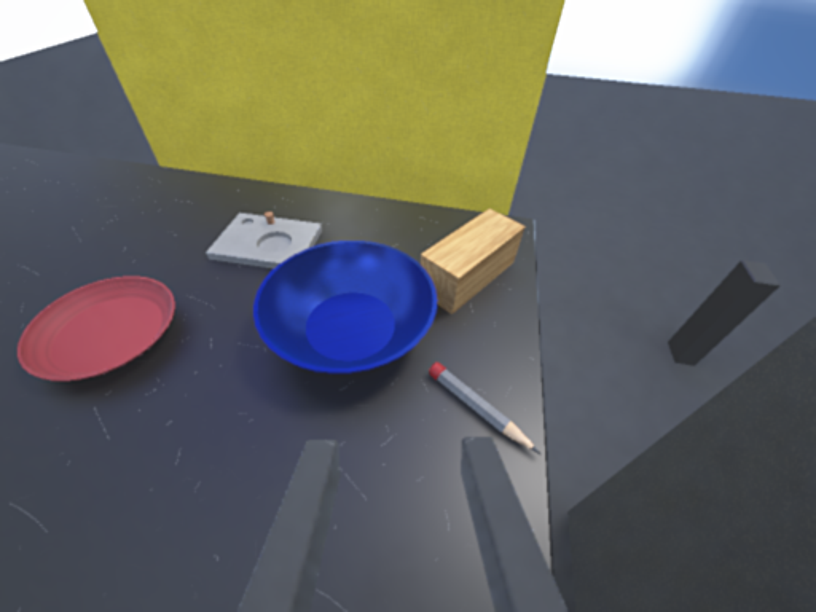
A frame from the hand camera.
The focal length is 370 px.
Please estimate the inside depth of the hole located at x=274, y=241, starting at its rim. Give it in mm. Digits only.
6
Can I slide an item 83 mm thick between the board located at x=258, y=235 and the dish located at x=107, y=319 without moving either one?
no
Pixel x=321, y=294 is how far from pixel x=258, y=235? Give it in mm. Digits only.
106
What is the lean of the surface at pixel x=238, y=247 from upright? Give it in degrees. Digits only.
89
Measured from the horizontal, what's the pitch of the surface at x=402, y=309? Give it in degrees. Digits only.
37
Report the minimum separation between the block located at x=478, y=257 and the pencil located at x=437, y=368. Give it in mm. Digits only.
56
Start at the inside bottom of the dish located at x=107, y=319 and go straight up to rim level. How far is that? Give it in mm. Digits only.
11
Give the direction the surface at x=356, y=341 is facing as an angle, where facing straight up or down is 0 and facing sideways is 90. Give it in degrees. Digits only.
0
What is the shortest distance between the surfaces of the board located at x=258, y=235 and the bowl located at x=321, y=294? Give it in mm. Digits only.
29
